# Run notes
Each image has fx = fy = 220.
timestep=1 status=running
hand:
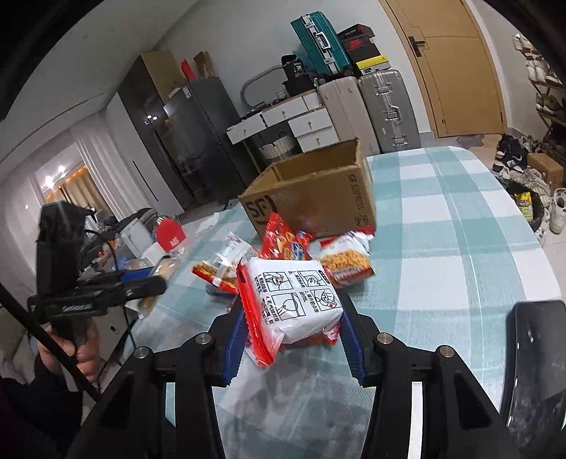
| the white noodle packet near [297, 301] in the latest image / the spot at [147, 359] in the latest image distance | 7cm |
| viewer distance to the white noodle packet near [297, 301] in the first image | 10cm |
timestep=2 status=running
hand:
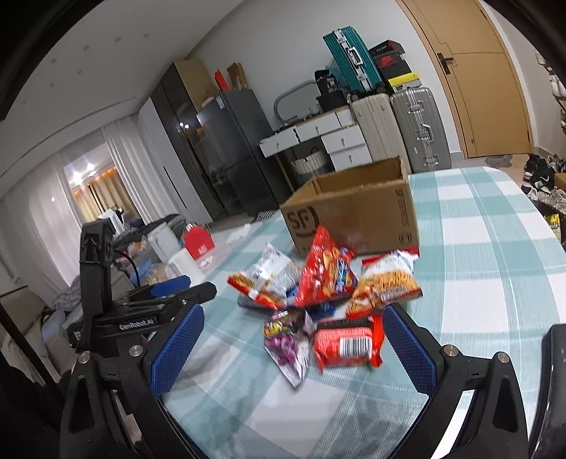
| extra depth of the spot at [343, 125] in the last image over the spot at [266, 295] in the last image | 129cm |
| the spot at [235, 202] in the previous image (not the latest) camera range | 233cm |
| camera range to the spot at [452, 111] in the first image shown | 138cm |
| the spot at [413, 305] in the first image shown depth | 18cm |
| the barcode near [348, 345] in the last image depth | 17cm |
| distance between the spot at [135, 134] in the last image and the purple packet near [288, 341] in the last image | 401cm |
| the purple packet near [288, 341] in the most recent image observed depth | 19cm |
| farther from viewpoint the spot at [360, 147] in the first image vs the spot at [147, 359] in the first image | the spot at [360, 147] in the first image |
